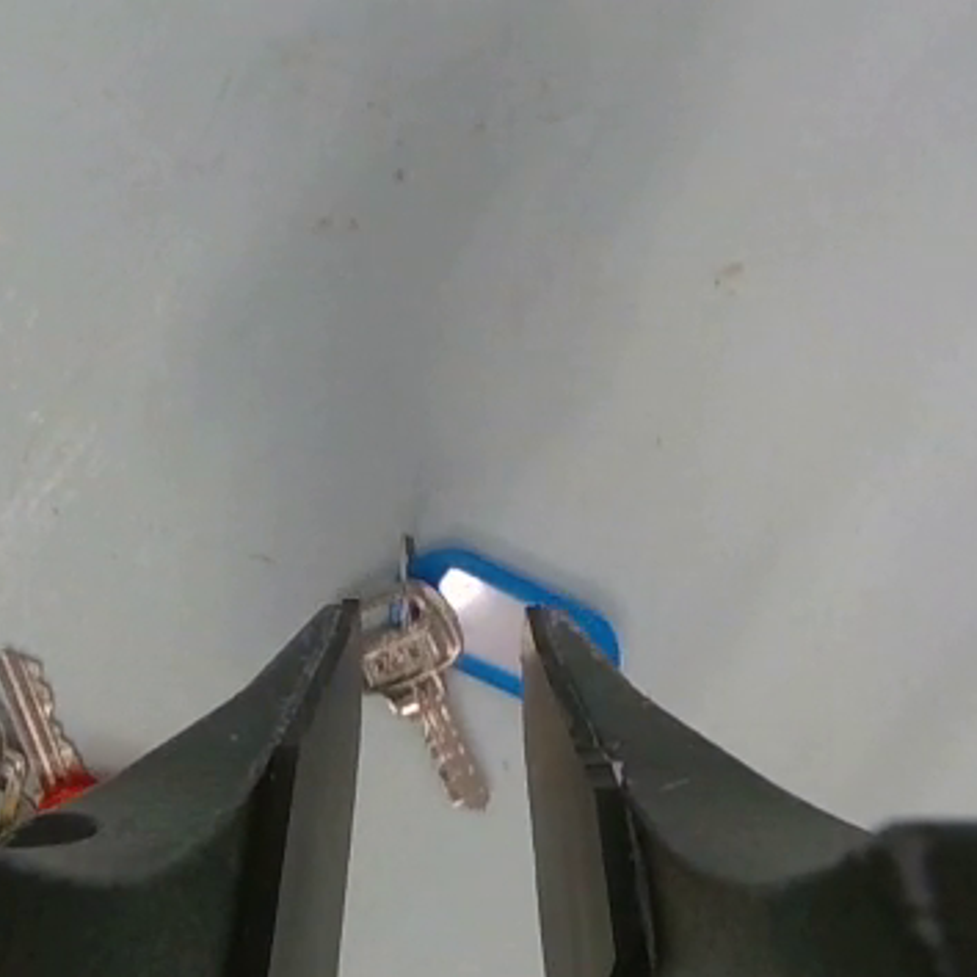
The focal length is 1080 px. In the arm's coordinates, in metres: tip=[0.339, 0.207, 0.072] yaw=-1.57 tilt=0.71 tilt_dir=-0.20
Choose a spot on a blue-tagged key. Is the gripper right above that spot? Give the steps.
Blue-tagged key: at (487, 594)
Going straight down, the gripper lands at: (392, 537)
Offset right in the image ≈ 0.019 m
Offset up in the image ≈ -0.012 m
Image right, in the arm's axes = (cos(yaw), sin(yaw)) = (cos(-1.57), sin(-1.57)) = (0.001, -1.000)
Image up, in the arm's axes = (-sin(yaw), cos(yaw)) = (1.000, 0.001)
Move = offset right · image right + offset up · image up = 0.019 · (0.001, -1.000) + (-0.012) · (1.000, 0.001) = (-0.012, -0.019) m
New position = tip + move = (0.339, 0.207) + (-0.012, -0.019) = (0.327, 0.188) m
Length of the move = √((-0.012)² + (-0.019)²) = 0.022 m
Lined up (within 0.02 m)? 0.022 ≥ 0.02, so no
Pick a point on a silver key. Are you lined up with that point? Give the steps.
Silver key: at (409, 652)
Going straight down, the gripper lands at: (392, 537)
Offset right in the image ≈ 0.003 m
Offset up in the image ≈ -0.023 m
Image right, in the arm's axes = (cos(yaw), sin(yaw)) = (cos(-1.57), sin(-1.57)) = (0.001, -1.000)
Image up, in the arm's axes = (-sin(yaw), cos(yaw)) = (1.000, 0.001)
Move = offset right · image right + offset up · image up = 0.003 · (0.001, -1.000) + (-0.023) · (1.000, 0.001) = (-0.023, -0.003) m
New position = tip + move = (0.339, 0.207) + (-0.023, -0.003) = (0.316, 0.204) m
Length of the move = √((-0.023)² + (-0.003)²) = 0.023 m
Lined up (within 0.02 m)? 0.023 ≥ 0.02, so no
